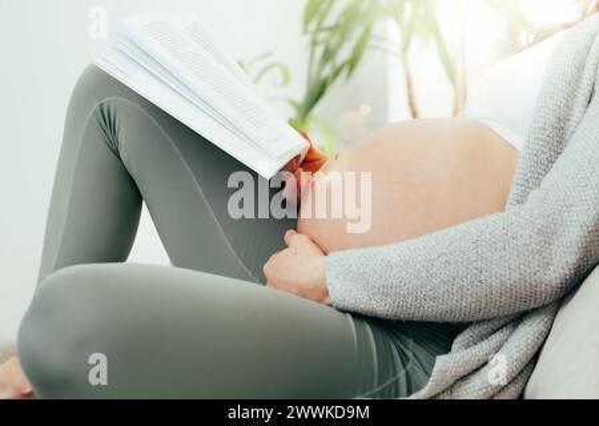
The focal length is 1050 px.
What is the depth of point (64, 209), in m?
1.20
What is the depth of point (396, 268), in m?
0.99
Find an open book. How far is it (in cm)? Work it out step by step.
Position in the image: (200, 89)
Edge pixels: (123, 28), (290, 159)
Span in pixels = sqrt((290 - 123)^2 + (159 - 28)^2) = 212 px
Real span: about 23.0 cm
Depth = focal length * real span / span in pixels = 1050 * 23.0 / 212 = 113.9 cm
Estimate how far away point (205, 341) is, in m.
0.91
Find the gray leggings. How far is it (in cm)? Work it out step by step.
Position in the image: (201, 282)
Edge pixels: (53, 195), (405, 394)
Span in pixels = sqrt((405 - 53)^2 + (394 - 195)^2) = 404 px
Real span: about 37.4 cm
Depth = focal length * real span / span in pixels = 1050 * 37.4 / 404 = 97.2 cm
